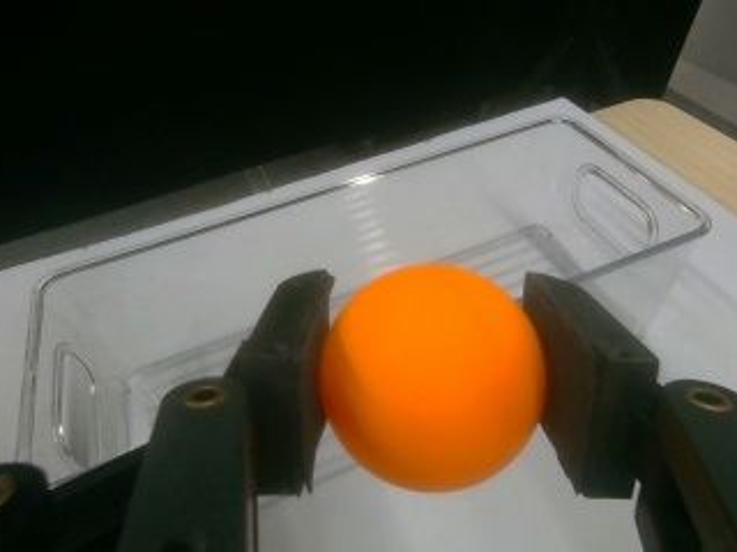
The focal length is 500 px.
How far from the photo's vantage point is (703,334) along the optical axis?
24.2cm

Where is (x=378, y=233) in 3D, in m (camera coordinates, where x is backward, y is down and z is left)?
(-0.259, -0.022, -0.006)

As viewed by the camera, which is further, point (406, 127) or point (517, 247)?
point (406, 127)

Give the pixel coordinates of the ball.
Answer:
[434,380]

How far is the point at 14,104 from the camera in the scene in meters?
0.986

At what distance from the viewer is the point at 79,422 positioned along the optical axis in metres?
0.193

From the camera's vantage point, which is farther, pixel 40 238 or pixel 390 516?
pixel 40 238

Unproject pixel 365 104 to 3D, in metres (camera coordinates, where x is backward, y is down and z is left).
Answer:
(-1.320, -0.453, 0.008)

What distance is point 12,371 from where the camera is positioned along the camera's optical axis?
0.264 meters

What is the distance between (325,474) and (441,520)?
2.00 inches

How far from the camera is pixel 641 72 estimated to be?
120.9cm

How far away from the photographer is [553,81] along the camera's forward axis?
4.499 ft

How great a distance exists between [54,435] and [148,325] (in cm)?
7.7

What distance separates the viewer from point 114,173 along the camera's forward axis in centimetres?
120.1

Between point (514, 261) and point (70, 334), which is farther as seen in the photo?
point (514, 261)

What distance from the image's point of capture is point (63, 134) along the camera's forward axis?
1073mm

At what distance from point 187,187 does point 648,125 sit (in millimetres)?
1171

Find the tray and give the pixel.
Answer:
(632, 242)

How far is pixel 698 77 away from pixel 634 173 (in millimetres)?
1987
